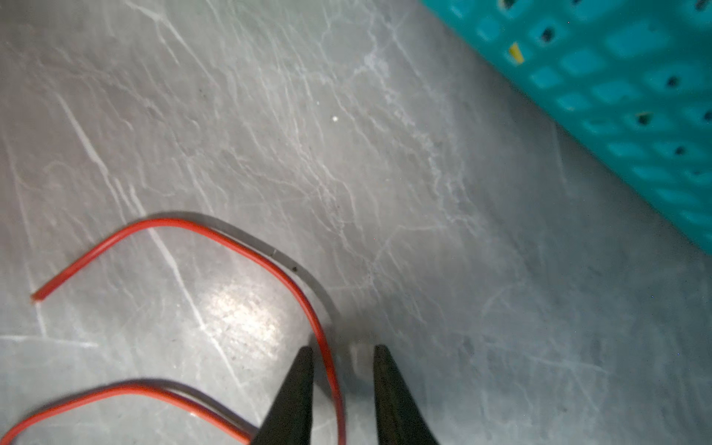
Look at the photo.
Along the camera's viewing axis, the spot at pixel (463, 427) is 4.0 in out.
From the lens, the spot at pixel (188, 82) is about 3.7 in away.
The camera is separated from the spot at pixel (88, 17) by 3.6 in.
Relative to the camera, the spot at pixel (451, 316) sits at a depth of 3.9 in.
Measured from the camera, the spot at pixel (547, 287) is 3.9 in away.
